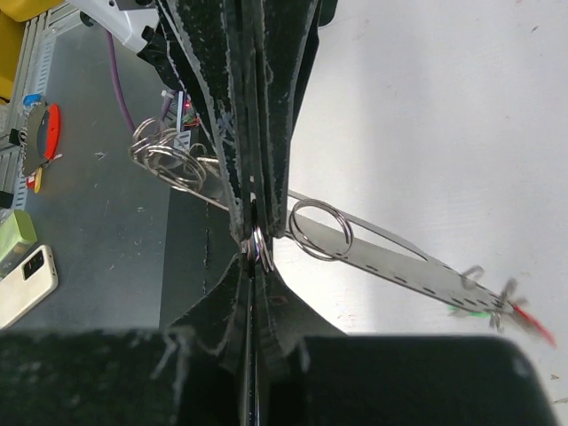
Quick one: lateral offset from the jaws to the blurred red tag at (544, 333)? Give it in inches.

9.0 inches right

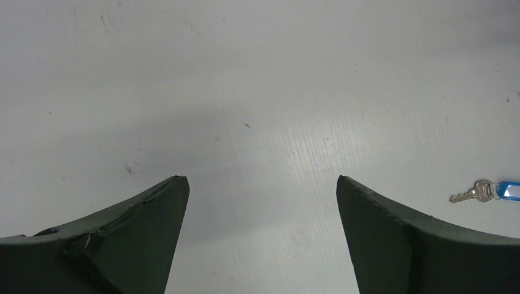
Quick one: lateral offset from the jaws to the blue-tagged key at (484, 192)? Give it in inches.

9.8 inches right

